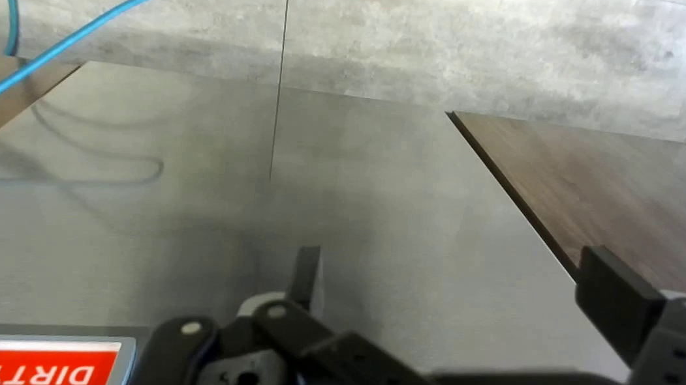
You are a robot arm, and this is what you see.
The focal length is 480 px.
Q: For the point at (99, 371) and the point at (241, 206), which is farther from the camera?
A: The point at (241, 206) is further.
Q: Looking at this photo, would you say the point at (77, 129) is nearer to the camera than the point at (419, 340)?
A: No.
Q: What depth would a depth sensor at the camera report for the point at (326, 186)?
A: The camera is 528 millimetres from the point at (326, 186).
